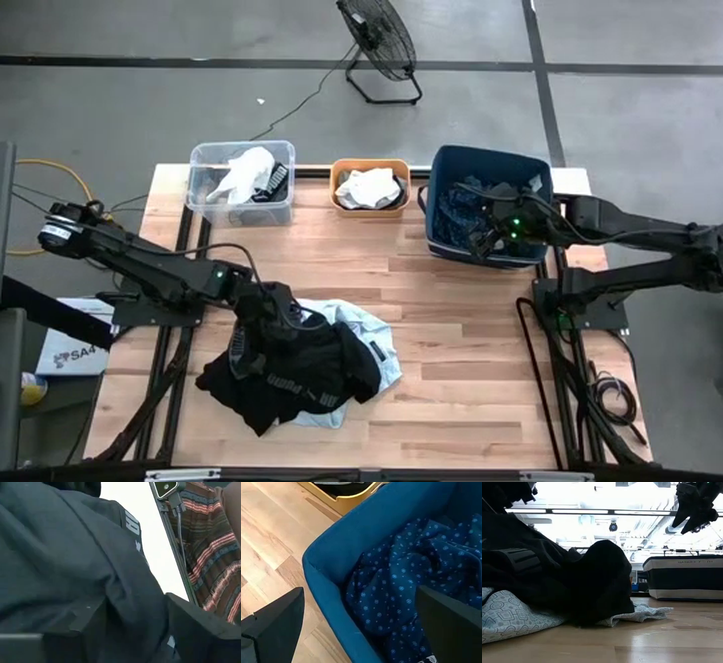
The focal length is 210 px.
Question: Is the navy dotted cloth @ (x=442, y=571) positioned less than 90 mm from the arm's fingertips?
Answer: no

